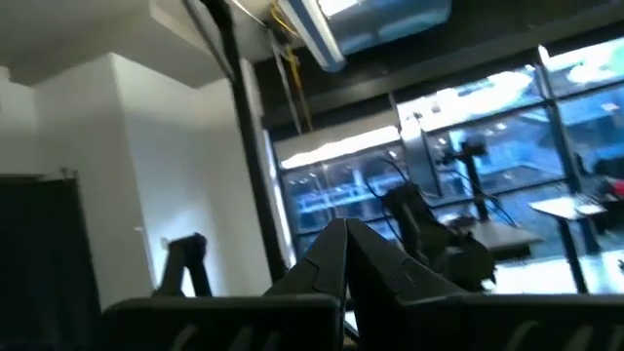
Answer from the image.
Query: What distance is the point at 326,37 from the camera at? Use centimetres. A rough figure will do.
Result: 224 cm
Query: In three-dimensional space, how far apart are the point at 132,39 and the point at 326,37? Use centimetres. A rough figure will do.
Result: 183 cm
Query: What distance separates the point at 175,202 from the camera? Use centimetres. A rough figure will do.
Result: 312 cm
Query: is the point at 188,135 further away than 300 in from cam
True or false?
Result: False
